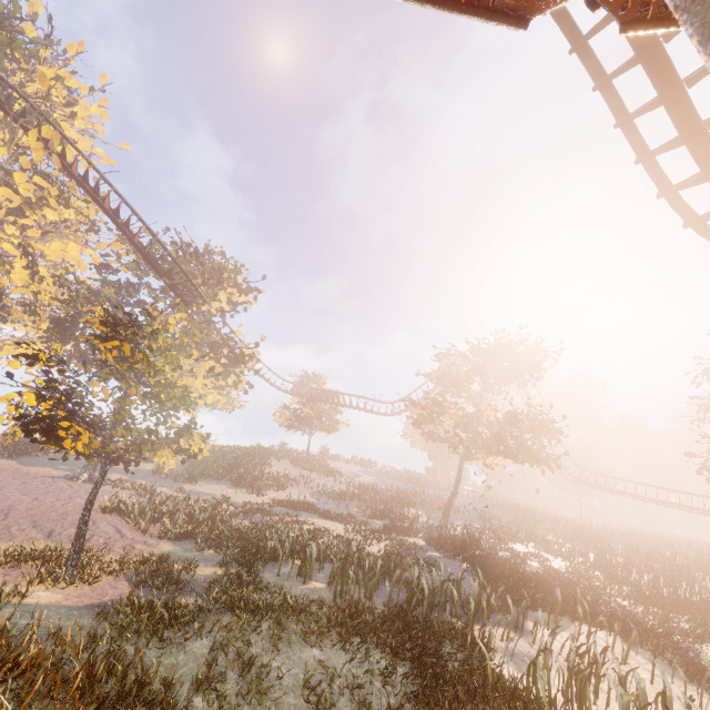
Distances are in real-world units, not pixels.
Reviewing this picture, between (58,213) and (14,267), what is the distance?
6.67 metres

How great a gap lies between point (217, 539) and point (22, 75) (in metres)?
37.7

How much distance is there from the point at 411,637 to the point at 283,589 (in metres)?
3.86

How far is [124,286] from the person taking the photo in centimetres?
2916

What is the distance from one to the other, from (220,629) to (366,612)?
3.72m

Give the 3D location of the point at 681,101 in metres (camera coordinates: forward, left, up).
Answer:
(6.49, -5.97, 4.63)

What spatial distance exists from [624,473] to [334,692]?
87.9 m

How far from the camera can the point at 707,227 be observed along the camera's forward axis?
8.31m

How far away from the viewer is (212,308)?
102 ft

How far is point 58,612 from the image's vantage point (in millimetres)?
6293

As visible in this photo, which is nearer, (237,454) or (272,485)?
(272,485)

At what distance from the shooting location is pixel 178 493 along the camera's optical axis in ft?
74.8

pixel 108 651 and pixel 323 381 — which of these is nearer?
pixel 108 651

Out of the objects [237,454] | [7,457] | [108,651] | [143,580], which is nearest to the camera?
[108,651]

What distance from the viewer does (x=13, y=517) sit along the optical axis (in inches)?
498

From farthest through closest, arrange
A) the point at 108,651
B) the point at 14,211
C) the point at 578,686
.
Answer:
the point at 14,211, the point at 578,686, the point at 108,651

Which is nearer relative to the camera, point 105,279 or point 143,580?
point 143,580

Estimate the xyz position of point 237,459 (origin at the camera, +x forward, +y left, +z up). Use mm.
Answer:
(39094, 12889, -11545)

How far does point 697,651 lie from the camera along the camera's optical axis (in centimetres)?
1152

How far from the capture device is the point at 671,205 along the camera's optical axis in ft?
27.5

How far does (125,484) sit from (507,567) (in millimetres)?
23992

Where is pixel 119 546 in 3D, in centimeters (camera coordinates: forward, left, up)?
(1206, 801, -650)

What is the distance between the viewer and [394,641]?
771 cm
